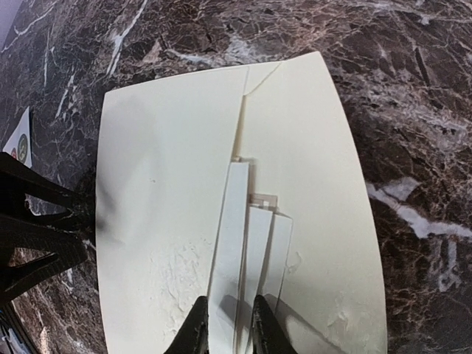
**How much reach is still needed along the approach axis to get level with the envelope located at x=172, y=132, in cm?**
Roughly 5.2cm ahead of the tips.

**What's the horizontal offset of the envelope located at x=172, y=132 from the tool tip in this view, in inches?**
It's 1.1in to the left.

